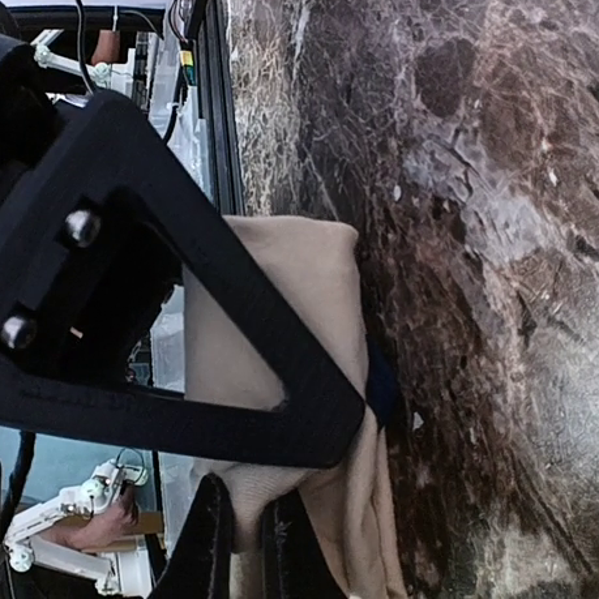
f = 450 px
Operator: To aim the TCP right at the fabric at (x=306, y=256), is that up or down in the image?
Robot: Up.
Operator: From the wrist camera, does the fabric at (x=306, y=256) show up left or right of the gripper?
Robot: Right.
